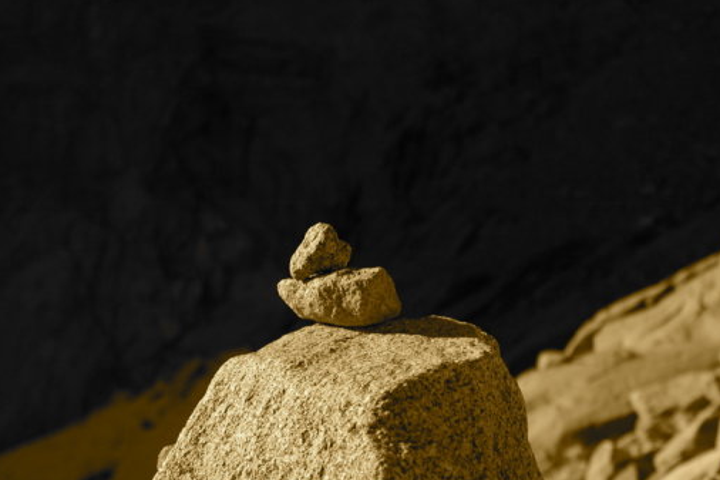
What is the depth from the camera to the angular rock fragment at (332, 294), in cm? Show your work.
Opposite edges: (285, 304), (396, 287)
True size parallel to the image plane ≈ 28.2 cm
Size in pixels = sqrt((396 - 285)^2 + (304 - 287)^2) = 112 px
Focal length ≈ 1130 px
Depth = focal length * true size / size in pixels = 1130 * 28.2 / 112 = 284.5 cm
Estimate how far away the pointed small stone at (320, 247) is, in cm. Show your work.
Opposite edges: (290, 257), (351, 257)
True size parallel to the image plane ≈ 15.8 cm
Size in pixels = 351 - 290 = 61 px
Depth = focal length * true size / size in pixels = 1130 * 15.8 / 61 = 292.7 cm
